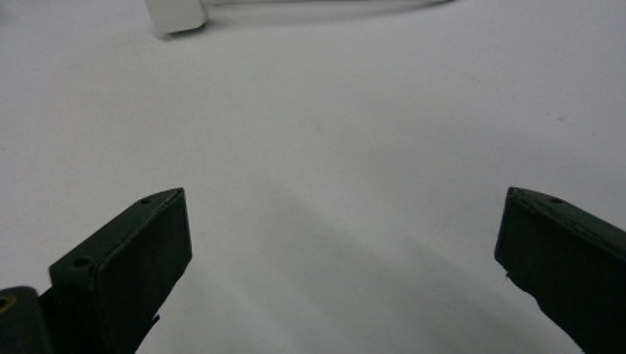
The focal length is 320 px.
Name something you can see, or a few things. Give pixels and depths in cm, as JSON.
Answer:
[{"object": "plug", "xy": [176, 16], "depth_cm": 21.8}]

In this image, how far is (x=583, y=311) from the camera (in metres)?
0.07

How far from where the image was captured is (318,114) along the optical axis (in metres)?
0.18

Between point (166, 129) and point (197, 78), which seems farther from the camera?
point (197, 78)

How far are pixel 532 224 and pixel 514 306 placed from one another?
0.06 m

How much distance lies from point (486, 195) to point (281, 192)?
0.301 feet

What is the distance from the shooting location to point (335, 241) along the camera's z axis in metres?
0.14

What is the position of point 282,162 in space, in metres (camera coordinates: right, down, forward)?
(-0.015, -0.007, 0.161)

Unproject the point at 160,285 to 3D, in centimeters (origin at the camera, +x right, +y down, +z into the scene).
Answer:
(-3.6, 2.6, 7.6)

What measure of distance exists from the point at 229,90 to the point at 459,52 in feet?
0.46

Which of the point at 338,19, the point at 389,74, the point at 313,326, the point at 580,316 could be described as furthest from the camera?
the point at 338,19

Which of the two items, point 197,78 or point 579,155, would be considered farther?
point 197,78

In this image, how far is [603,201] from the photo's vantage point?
0.439 ft

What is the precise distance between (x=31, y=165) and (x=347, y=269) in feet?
0.60

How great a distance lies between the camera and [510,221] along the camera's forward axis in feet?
0.28

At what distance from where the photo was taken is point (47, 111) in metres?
0.20

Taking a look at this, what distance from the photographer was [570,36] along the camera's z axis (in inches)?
7.39

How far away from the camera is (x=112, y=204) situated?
0.518ft
